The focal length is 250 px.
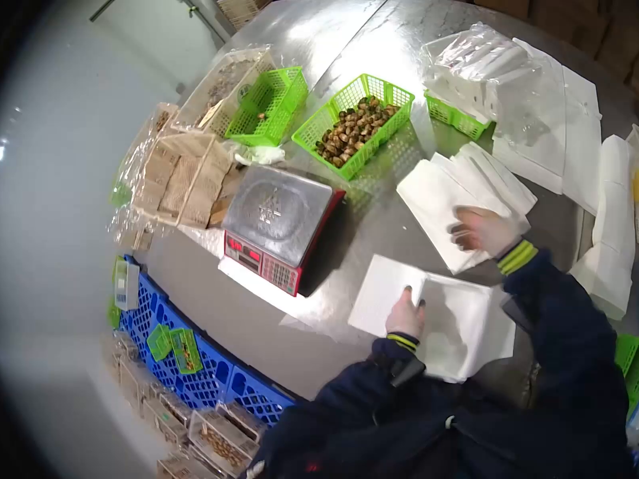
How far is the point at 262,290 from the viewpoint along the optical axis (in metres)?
0.74

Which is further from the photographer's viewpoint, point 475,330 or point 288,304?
point 288,304

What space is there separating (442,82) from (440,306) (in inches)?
25.84

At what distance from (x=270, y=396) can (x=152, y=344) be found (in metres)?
1.10

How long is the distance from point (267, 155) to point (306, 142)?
15.4cm

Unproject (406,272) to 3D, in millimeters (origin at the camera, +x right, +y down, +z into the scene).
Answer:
(203, 78, 547)

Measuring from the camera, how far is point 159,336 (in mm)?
1541

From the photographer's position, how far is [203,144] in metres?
0.79

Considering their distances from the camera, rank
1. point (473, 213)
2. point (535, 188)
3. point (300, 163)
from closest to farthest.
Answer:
point (473, 213) < point (535, 188) < point (300, 163)

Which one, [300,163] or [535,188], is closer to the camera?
[535,188]

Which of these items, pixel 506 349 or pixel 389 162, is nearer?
pixel 506 349

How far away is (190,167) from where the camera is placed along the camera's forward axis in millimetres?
986

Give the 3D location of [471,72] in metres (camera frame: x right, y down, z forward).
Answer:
(0.391, -0.456, 0.452)

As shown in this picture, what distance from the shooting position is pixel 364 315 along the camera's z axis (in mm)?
597

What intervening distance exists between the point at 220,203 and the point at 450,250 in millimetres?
789

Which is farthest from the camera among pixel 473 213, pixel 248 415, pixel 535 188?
pixel 248 415

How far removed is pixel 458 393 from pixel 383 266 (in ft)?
1.18

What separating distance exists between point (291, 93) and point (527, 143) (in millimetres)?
829

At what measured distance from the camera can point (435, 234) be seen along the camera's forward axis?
58.1cm

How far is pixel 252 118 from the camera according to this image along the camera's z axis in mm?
887

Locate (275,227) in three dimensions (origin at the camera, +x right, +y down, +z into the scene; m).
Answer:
(-0.117, -0.033, 0.642)

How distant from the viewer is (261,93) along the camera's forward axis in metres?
0.89

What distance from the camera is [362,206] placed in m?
0.69
